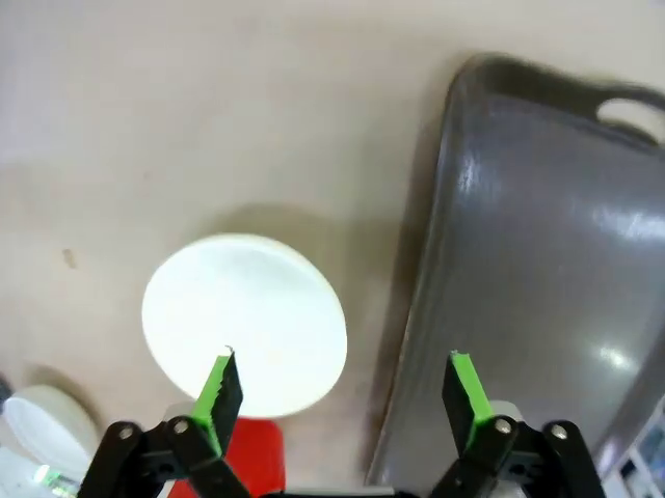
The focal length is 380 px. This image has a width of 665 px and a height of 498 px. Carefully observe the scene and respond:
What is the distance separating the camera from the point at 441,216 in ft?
0.69

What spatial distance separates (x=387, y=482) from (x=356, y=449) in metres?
0.06

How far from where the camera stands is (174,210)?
0.21 meters

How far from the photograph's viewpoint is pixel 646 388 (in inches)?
10.46

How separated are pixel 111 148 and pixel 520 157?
0.801ft

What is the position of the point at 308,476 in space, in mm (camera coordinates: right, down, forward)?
(-27, 203, 307)

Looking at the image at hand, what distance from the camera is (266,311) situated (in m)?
0.18

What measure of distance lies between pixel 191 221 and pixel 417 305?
0.484 feet

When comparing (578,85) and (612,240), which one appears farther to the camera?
(612,240)

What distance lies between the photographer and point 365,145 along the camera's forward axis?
19.7cm

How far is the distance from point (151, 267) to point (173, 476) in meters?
0.17

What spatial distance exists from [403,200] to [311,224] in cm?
5.4

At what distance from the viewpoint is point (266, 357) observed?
187mm

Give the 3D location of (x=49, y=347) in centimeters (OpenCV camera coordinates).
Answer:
(-25.7, 8.0, 26.1)

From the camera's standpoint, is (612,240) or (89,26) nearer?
(89,26)

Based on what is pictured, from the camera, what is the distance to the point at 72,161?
20.0cm

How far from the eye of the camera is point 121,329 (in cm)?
24.9

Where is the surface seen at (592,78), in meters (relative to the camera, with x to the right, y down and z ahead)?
(0.153, -0.107, 0.171)

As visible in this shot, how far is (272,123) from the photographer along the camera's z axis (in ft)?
0.63

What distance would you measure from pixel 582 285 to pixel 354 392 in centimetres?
18.1
